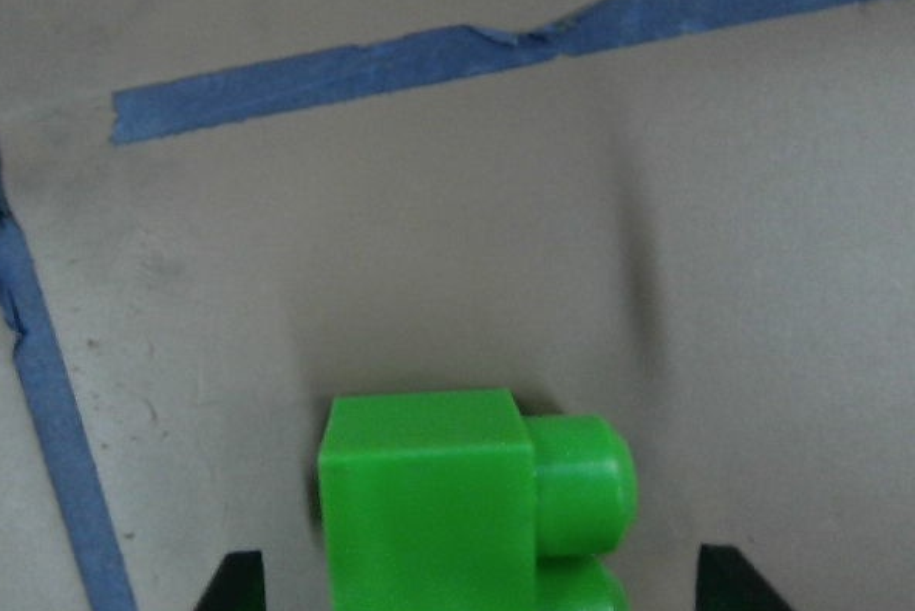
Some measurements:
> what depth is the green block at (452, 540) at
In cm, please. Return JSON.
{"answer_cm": 12.8}
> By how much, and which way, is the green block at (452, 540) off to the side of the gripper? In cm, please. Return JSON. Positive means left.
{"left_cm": 0.7}
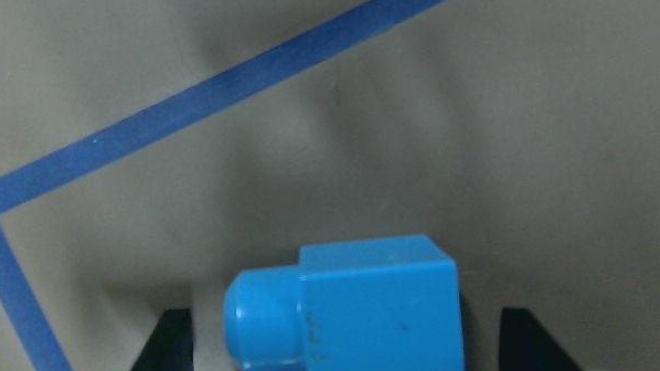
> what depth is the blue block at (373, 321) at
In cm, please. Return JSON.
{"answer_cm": 11.8}
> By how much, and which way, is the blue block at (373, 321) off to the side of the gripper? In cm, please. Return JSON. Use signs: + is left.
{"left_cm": -0.3}
